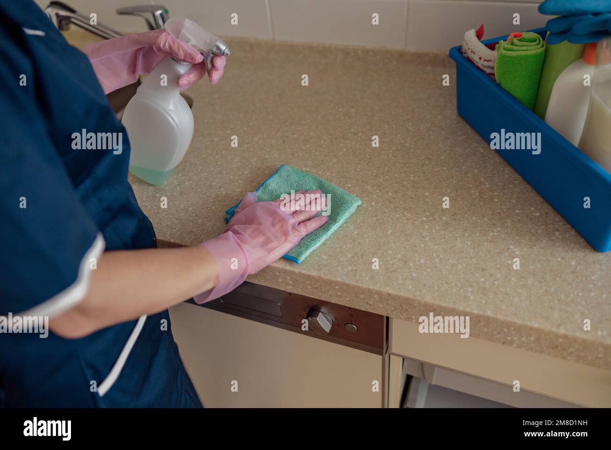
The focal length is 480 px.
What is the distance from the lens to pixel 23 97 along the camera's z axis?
0.47 metres

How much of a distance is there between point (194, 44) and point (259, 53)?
0.50 meters

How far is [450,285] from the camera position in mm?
640

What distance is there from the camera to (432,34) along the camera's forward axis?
3.48 ft

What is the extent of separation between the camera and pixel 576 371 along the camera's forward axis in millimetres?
648

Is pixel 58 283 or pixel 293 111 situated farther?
pixel 293 111

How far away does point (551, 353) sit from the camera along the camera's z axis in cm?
60

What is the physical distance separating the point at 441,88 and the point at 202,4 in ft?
2.09

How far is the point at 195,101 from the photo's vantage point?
1122mm

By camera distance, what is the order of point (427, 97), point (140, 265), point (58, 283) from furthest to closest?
point (427, 97) > point (140, 265) > point (58, 283)

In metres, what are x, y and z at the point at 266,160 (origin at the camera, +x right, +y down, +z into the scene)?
(-0.07, -0.12, 0.90)

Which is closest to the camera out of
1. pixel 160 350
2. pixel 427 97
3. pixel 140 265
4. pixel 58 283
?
pixel 58 283

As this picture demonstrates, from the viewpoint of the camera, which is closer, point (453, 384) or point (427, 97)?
point (453, 384)

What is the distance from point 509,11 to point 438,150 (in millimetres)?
348

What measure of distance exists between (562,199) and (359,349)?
0.39m

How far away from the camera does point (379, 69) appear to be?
44.6 inches

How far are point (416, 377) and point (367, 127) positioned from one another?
0.53 metres

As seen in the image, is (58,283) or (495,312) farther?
(495,312)

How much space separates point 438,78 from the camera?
1.07m

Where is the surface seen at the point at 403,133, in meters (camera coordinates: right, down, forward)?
(0.19, -0.18, 0.93)

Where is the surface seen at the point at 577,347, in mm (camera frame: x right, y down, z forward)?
(330, 148, 579)

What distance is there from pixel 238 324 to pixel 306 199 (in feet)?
0.90

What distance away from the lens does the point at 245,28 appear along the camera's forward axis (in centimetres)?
122
